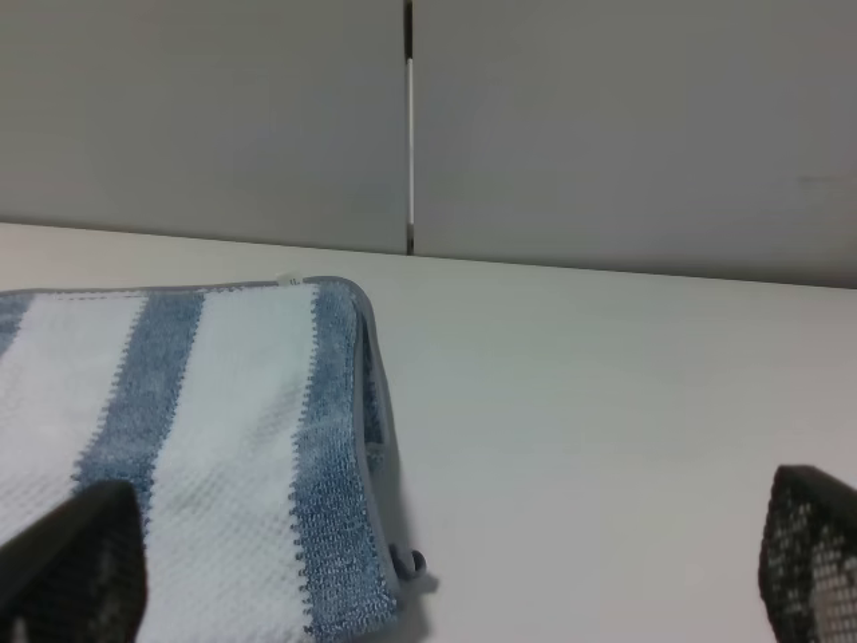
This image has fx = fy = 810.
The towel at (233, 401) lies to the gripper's left.
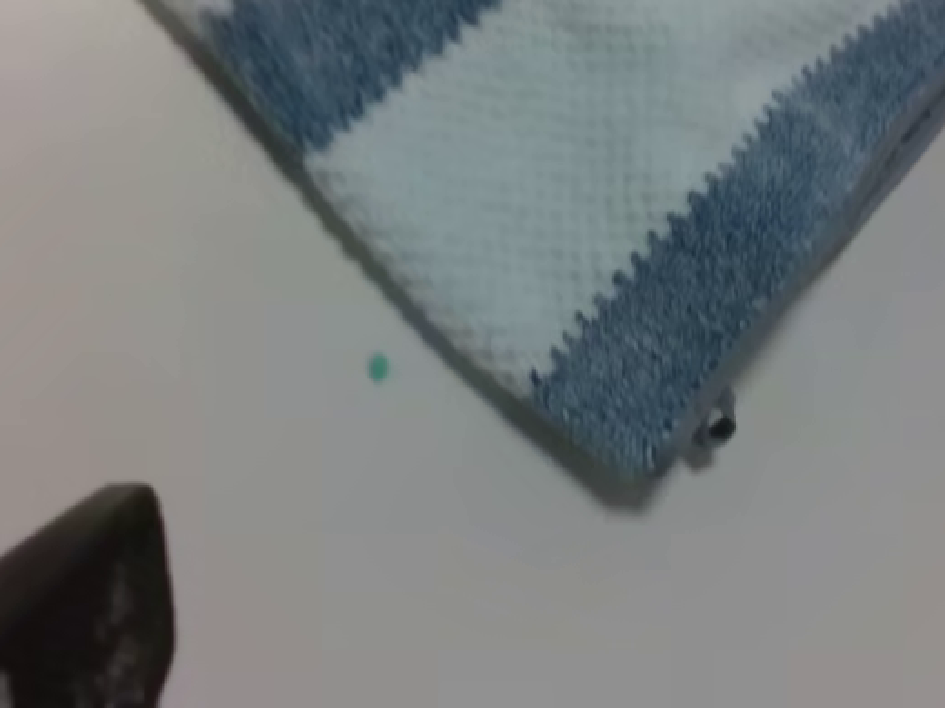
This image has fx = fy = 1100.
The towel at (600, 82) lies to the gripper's right.
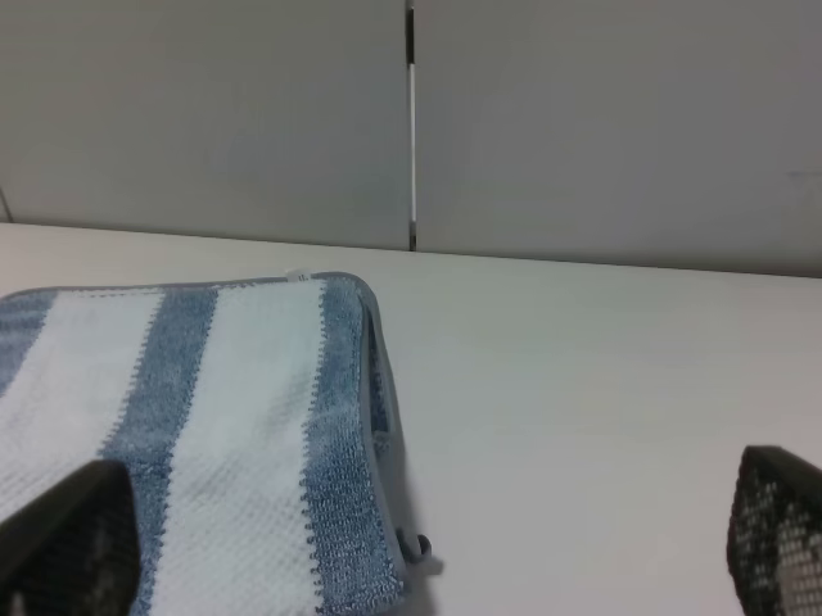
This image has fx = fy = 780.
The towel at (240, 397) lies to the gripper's left.
